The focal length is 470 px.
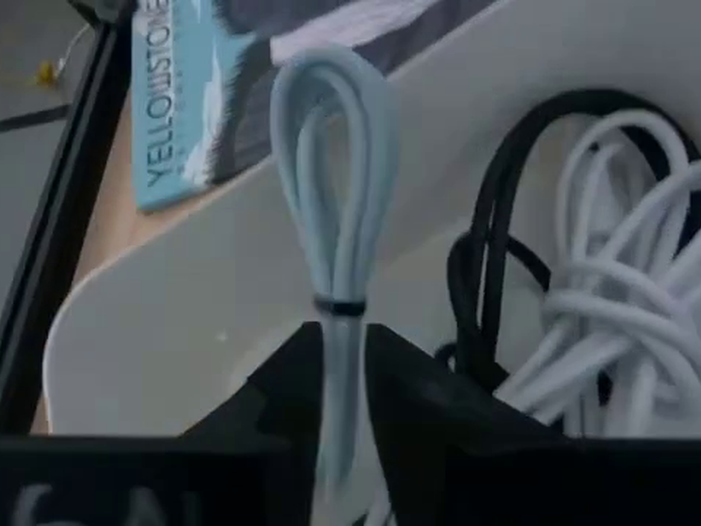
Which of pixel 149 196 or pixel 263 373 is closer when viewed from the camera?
pixel 263 373

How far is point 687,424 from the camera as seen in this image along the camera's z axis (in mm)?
140

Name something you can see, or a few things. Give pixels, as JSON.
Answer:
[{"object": "light blue cable", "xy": [339, 174]}]

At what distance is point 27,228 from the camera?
1504 mm

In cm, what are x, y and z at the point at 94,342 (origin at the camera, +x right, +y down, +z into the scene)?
(-7.5, 2.3, 13.1)

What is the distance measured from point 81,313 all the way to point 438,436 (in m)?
0.11

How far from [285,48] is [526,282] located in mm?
166

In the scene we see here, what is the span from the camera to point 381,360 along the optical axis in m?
0.09

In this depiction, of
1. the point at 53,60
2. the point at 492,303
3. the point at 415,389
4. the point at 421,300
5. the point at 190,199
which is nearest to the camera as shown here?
the point at 415,389

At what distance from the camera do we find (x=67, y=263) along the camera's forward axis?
23.3 cm

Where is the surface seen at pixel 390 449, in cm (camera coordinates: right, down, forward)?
(0.7, 3.4, 8.7)

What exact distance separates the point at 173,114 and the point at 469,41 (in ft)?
0.57

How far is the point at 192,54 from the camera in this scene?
0.26 m

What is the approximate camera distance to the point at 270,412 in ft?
0.21

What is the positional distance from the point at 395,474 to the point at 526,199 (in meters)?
0.12

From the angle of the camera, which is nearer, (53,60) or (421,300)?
(421,300)

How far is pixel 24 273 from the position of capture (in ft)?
0.73

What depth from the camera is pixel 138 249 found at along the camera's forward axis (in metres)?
0.13
